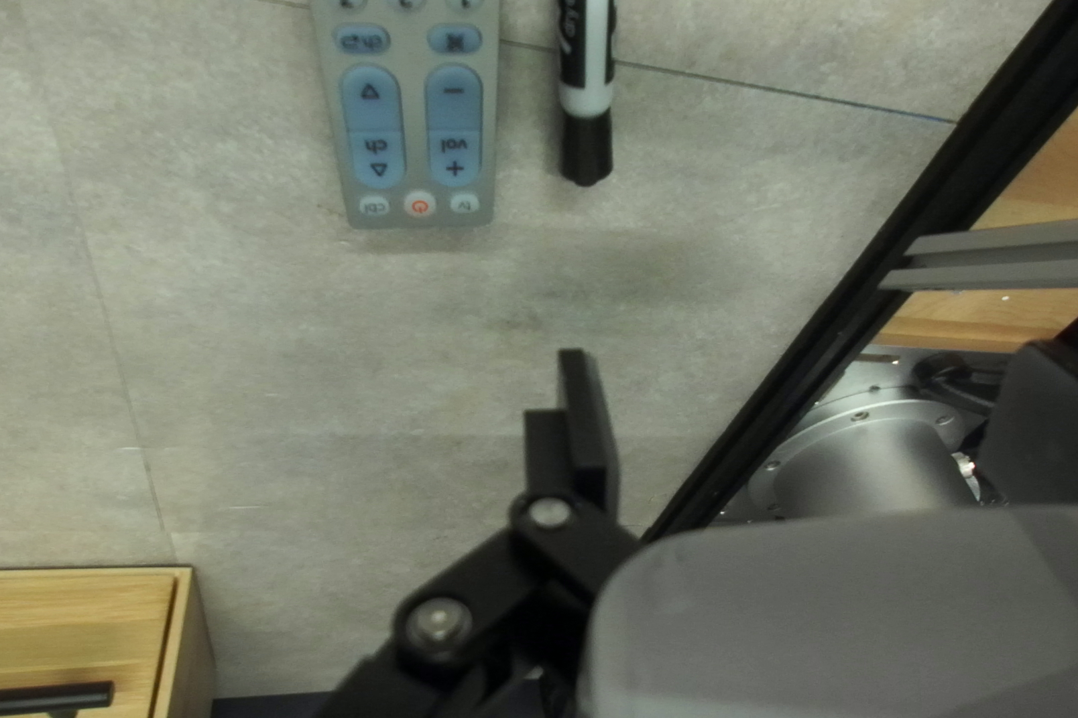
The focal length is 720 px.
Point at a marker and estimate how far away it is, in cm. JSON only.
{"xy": [586, 51], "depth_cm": 19.9}
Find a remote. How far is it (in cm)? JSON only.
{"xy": [407, 43], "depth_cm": 18.6}
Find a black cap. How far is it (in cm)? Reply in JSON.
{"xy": [586, 131], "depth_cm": 22.1}
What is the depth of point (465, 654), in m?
0.092
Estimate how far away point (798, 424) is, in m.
0.399
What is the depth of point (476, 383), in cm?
33.5
